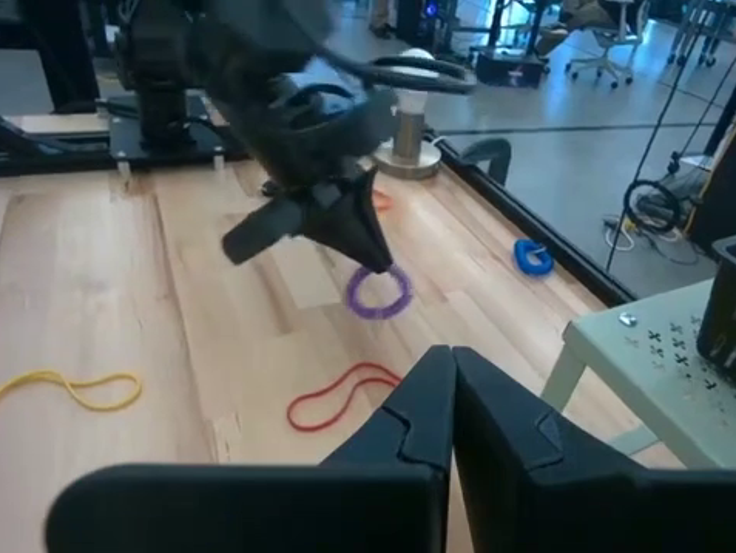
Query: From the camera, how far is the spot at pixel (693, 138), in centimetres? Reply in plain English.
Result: From where the picture was taken, the spot at pixel (693, 138) is about 333.0 centimetres away.
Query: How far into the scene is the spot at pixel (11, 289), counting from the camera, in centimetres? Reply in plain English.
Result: From where the picture was taken, the spot at pixel (11, 289) is about 43.6 centimetres away.
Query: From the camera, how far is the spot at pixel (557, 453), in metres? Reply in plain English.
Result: Relative to the camera, the spot at pixel (557, 453) sits at a depth of 0.059 metres.
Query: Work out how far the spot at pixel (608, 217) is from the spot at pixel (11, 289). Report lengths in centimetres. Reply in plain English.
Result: In the real scene, the spot at pixel (608, 217) and the spot at pixel (11, 289) are separated by 255.0 centimetres, point to point.
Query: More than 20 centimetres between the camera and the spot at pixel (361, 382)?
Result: yes
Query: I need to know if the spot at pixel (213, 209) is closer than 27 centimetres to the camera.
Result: no
